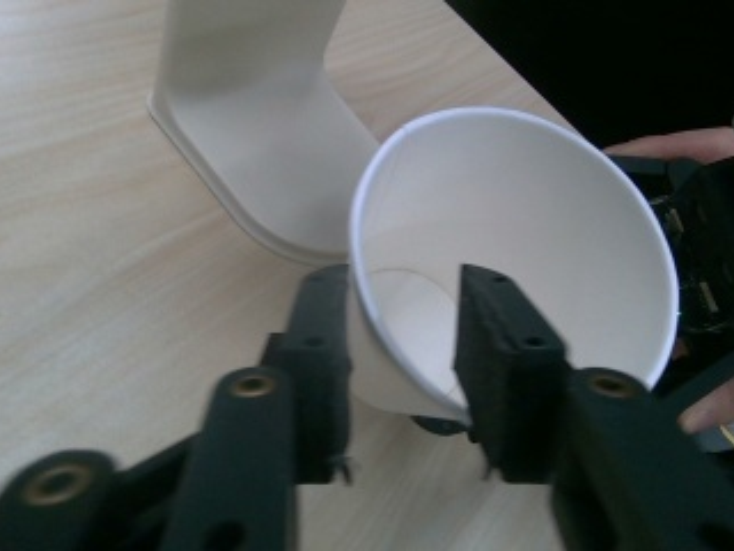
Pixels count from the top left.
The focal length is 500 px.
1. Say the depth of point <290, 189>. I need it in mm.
roughly 240mm
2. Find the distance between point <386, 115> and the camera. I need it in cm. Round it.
roughly 32cm
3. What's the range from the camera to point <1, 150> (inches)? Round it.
roughly 8in
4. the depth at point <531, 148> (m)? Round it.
roughly 0.15m
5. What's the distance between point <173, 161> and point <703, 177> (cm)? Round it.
roughly 21cm
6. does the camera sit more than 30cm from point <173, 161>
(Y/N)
N
